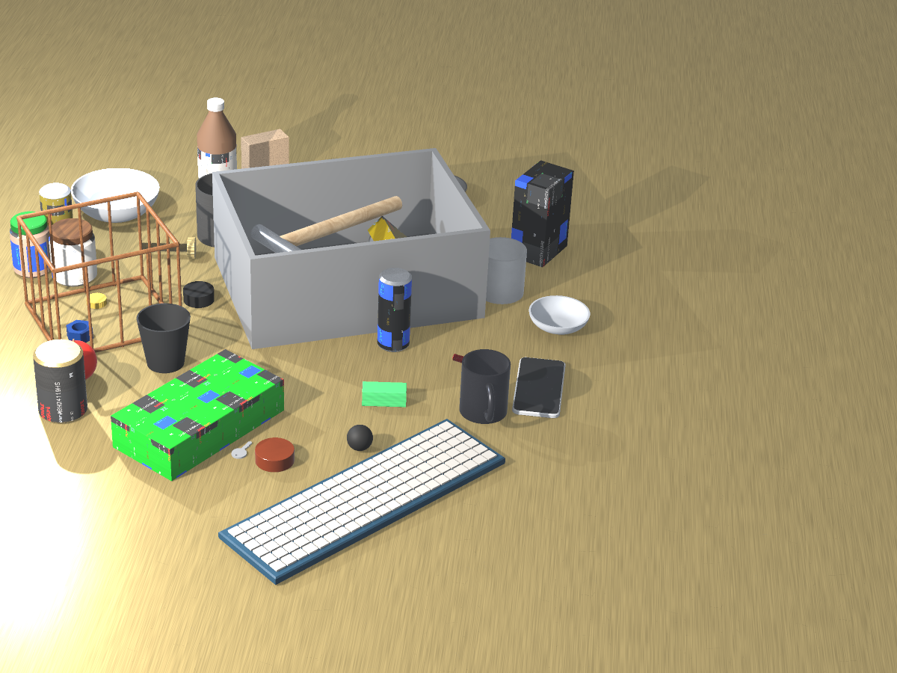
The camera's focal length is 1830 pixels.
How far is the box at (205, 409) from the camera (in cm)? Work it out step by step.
Actual size: about 25.4 cm
Endpoints: (128, 456), (268, 371)
Apparent size = sqrt((268 - 128)^2 + (456 - 371)^2) = 164 px
Distance from the camera = focal length * actual size / apparent size = 1830 * 25.4 / 164 = 283.4 cm
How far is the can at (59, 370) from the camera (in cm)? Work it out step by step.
Actual size: about 12.7 cm
Endpoints: (57, 339), (63, 423)
Apparent size = sqrt((63 - 57)^2 + (423 - 339)^2) = 84 px
Distance from the camera = focal length * actual size / apparent size = 1830 * 12.7 / 84 = 276.7 cm
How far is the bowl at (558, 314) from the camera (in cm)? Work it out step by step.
Actual size: about 10.1 cm
Endpoints: (529, 314), (589, 314)
Apparent size = 589 - 529 = 60 px
Distance from the camera = focal length * actual size / apparent size = 1830 * 10.1 / 60 = 308.1 cm
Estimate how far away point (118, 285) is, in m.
2.896
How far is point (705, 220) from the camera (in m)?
3.400
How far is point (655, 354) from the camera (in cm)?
301.2
